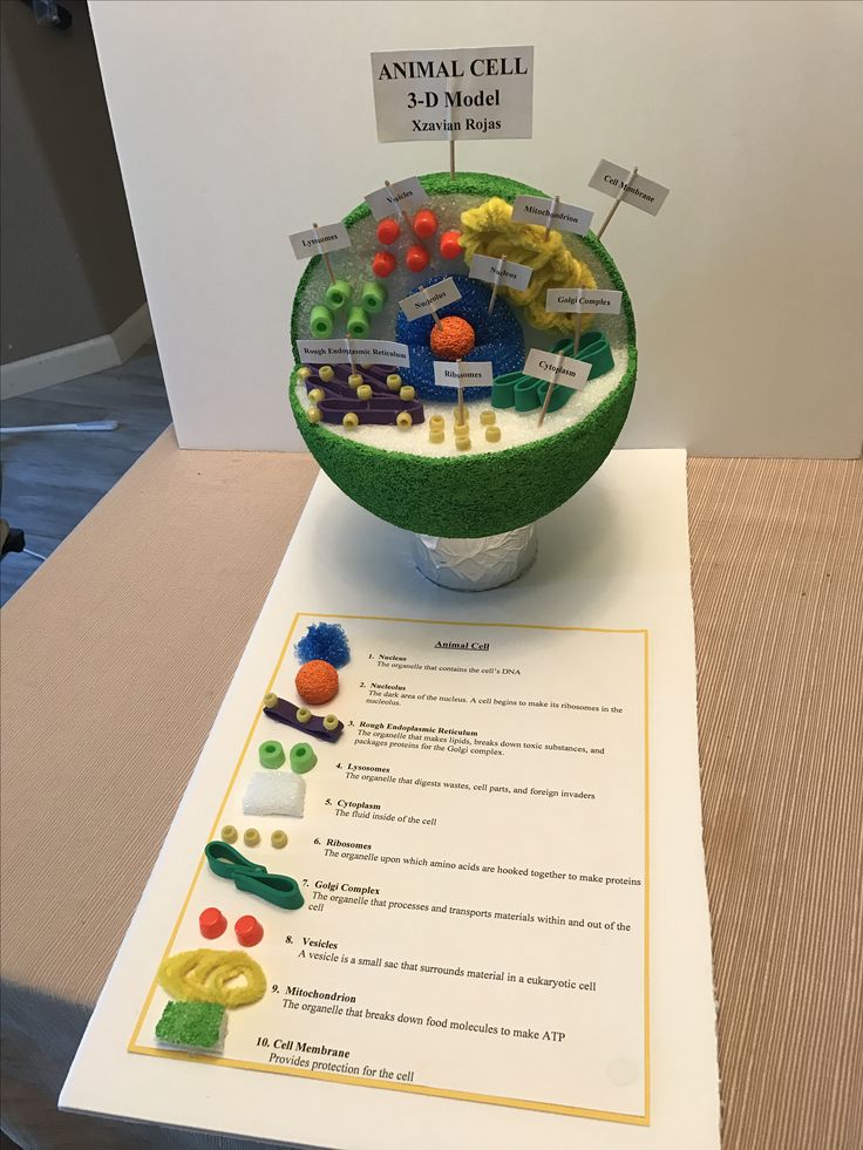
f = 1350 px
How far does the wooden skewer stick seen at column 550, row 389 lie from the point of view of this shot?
Around 76.1 centimeters.

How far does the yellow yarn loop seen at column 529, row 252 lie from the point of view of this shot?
Around 76.1 centimeters.

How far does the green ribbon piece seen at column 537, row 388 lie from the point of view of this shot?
Around 78.2 centimeters.

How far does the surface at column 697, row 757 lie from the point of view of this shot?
Around 76.0 centimeters.

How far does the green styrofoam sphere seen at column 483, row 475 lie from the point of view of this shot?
Around 75.2 centimeters.

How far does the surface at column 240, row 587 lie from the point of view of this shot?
Around 93.4 centimeters.

